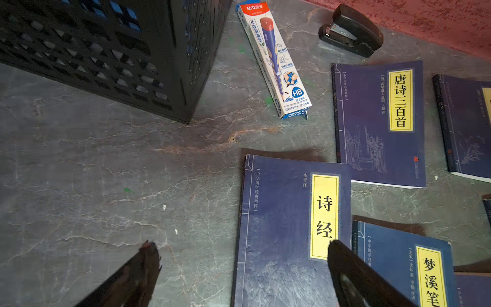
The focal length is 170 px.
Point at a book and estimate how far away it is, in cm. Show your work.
Pixel: (377, 93)
Edge pixels: (376, 65), (380, 184)
Size in pixels = √((380 − 376)² + (184 − 65)²) = 119 px
Physical size ≈ 18.4 cm
Distance = focal length × physical size / size in pixels = 170 × 18.4 / 119 = 26.3 cm
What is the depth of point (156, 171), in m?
0.21
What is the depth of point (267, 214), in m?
0.21
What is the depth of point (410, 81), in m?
0.27
